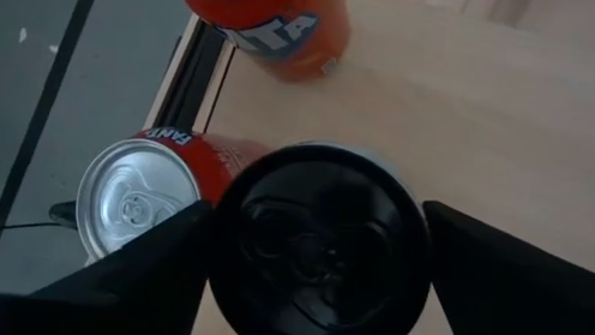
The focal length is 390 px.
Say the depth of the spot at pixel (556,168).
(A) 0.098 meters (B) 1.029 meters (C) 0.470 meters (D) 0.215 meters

D

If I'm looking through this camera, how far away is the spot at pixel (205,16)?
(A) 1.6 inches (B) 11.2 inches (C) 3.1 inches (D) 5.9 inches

D

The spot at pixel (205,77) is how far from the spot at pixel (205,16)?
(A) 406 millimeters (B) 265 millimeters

B

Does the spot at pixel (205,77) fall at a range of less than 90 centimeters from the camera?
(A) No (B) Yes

B

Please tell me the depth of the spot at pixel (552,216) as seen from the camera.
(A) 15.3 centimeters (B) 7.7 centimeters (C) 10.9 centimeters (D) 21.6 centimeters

D

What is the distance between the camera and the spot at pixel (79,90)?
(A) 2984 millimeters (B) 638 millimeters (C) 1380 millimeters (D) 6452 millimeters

C

